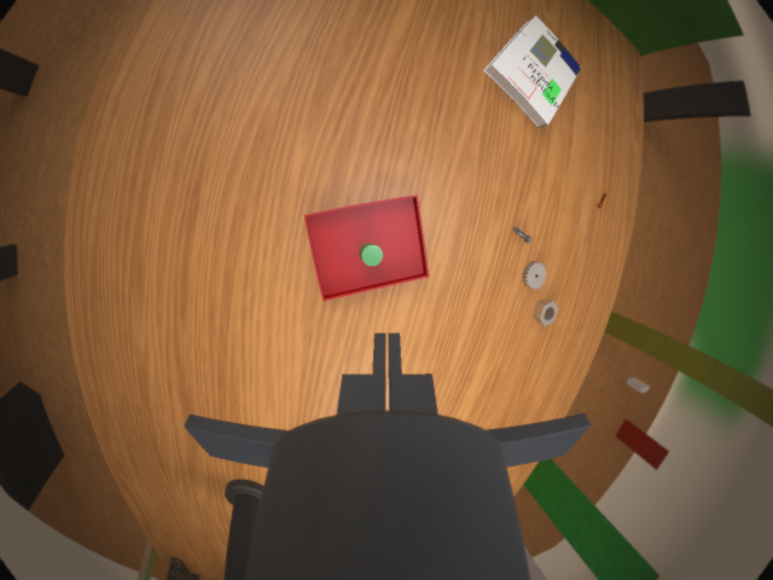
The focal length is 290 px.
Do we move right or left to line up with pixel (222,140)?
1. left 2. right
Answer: 1
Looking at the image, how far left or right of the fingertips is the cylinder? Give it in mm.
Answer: Left by 18mm
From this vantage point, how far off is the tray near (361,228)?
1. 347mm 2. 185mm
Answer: 1
